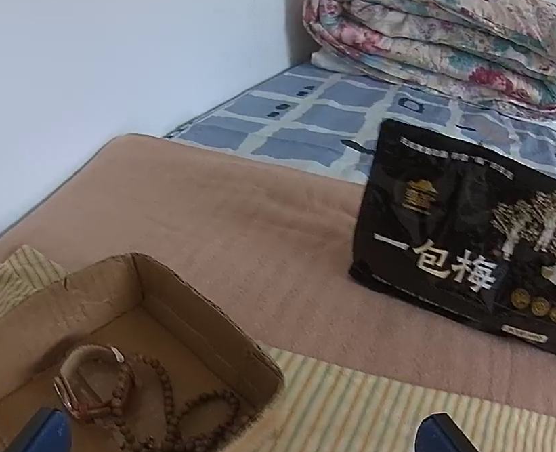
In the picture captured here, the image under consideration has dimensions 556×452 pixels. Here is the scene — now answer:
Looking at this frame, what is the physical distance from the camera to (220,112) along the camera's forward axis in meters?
0.769

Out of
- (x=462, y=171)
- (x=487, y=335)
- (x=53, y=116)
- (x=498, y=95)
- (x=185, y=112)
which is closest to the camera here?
(x=462, y=171)

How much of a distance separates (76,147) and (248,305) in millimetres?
350

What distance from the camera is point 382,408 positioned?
272 mm

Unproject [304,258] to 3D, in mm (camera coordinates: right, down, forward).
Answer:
(26, 31, 405)

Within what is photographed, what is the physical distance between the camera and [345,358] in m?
0.310

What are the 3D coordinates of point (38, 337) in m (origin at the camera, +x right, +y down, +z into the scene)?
(-0.177, 0.078, 0.264)

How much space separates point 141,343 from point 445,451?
0.264 m

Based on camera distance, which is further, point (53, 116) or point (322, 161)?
point (322, 161)

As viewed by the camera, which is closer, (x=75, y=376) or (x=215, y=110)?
(x=75, y=376)

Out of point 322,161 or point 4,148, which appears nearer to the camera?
point 4,148

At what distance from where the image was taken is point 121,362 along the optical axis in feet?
0.856

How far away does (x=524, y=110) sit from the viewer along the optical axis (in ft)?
2.935

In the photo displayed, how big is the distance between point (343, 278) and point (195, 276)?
137 mm

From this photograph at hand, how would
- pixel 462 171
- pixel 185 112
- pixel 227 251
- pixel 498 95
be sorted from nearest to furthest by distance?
1. pixel 462 171
2. pixel 227 251
3. pixel 185 112
4. pixel 498 95

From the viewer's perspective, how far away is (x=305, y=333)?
1.082ft

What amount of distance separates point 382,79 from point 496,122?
0.303 metres

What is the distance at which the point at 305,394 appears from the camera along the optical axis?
28.1cm

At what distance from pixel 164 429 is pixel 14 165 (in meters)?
0.373

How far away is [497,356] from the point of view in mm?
315

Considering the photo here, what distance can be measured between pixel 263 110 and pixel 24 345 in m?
0.635

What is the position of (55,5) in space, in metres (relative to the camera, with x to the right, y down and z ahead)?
(-0.260, -0.285, 0.409)

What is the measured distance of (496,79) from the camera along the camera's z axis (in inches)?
34.74
